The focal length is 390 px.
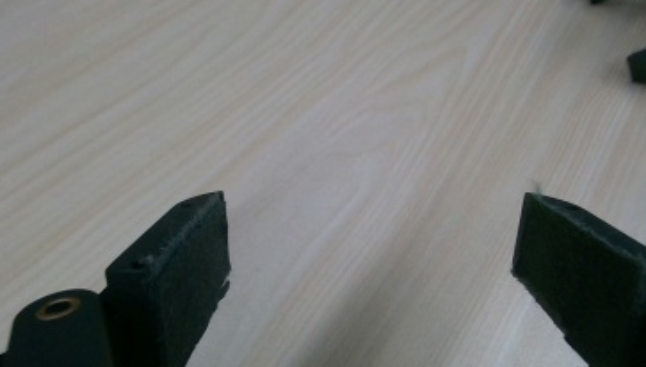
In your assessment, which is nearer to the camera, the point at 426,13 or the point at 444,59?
the point at 444,59

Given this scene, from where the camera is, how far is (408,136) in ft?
0.680

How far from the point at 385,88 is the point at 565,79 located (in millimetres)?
114

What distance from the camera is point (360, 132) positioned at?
20.8 cm

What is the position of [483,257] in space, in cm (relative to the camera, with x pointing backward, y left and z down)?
(-17.0, -7.2, 3.3)

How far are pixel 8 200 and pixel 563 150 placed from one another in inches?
10.98

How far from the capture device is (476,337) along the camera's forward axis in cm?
15.2

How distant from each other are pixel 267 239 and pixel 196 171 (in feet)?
0.172

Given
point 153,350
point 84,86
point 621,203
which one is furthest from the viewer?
point 84,86

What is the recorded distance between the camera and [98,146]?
0.202 metres

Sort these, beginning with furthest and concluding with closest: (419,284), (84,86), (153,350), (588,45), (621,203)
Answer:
1. (588,45)
2. (84,86)
3. (621,203)
4. (419,284)
5. (153,350)

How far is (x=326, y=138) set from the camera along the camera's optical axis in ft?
0.674

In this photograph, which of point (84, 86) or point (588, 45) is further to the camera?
point (588, 45)

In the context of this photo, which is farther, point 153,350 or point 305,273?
point 305,273

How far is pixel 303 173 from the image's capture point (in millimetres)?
194

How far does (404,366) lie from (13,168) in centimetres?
20.5

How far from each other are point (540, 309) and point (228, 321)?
0.426 ft

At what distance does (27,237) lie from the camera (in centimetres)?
17.5

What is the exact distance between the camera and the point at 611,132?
21.1cm

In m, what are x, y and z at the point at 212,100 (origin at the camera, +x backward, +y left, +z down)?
(-0.219, 0.061, -0.046)

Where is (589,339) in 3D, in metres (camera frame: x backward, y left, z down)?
(-0.072, -0.052, 0.030)

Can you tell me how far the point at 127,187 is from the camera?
0.189 metres

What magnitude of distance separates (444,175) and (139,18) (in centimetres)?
21.9
